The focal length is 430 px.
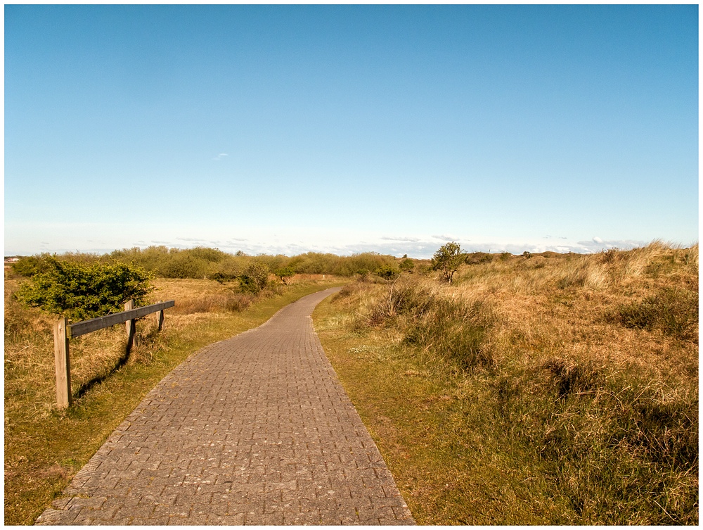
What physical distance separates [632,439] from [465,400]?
231 cm

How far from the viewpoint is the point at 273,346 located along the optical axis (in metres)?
12.0

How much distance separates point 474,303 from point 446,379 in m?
4.34

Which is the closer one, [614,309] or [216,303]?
[614,309]

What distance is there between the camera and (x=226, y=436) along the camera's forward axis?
16.7 ft

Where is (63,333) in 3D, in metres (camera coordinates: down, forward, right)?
(0.93, 5.79, -3.92)

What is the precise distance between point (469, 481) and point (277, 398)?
3.53 m

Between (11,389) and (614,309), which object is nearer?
(11,389)

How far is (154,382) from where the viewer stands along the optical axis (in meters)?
7.45

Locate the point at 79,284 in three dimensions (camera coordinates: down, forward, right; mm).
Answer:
(584, 12609, -8059)

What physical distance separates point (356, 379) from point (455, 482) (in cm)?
428

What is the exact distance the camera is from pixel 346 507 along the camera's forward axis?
3621 mm

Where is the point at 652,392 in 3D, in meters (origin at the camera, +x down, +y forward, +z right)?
(1.50, 5.00, 3.53)

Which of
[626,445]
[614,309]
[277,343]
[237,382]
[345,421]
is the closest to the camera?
[626,445]

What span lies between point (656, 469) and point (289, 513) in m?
3.32

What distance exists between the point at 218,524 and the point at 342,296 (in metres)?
27.2

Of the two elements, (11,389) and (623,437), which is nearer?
(623,437)

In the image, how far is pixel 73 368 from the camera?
24.4 feet

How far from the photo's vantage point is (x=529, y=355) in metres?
7.45

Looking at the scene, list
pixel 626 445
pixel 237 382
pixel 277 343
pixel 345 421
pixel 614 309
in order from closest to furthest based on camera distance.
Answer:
pixel 626 445, pixel 345 421, pixel 237 382, pixel 614 309, pixel 277 343

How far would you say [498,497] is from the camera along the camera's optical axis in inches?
150

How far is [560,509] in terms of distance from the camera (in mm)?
3588

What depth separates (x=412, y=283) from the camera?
15.2m
